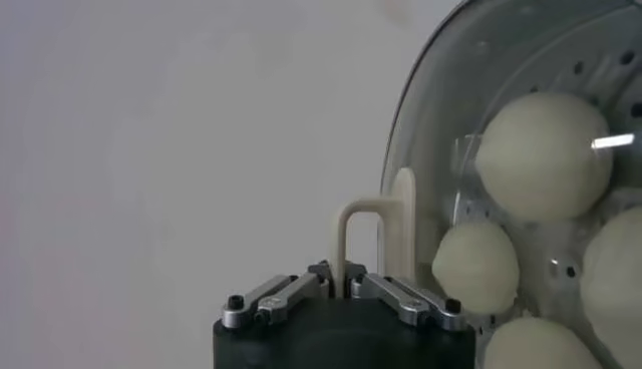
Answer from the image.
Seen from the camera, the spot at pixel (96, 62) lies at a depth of 47.6 cm.
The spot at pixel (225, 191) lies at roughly 49.2 cm from the camera.
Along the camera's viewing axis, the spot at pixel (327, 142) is 50.0 cm out.
